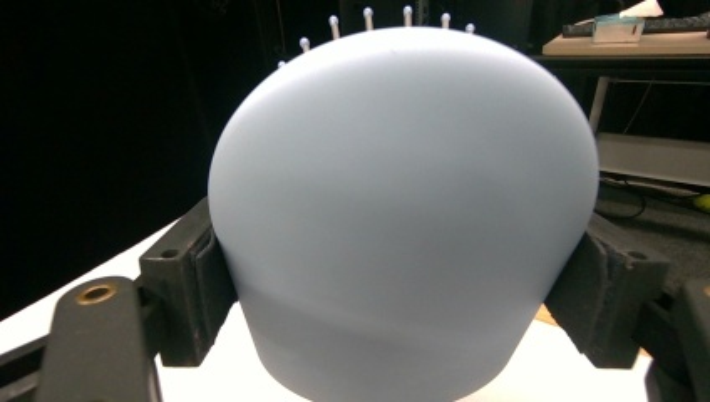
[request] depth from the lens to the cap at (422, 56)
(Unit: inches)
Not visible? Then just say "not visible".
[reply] not visible
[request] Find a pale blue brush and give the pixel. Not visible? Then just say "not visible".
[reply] (402, 208)
